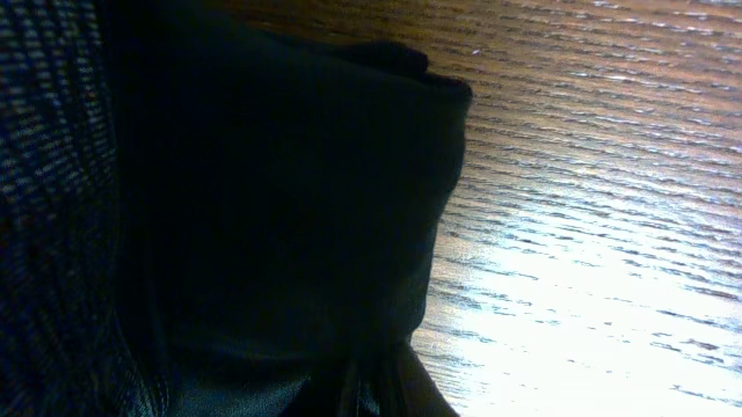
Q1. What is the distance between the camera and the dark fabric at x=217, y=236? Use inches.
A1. 3.3 in

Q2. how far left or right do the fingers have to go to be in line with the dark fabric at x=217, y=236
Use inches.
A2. left 1.3 in

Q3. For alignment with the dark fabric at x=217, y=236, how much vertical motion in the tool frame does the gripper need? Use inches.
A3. up 1.2 in

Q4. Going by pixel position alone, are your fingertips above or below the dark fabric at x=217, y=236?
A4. below

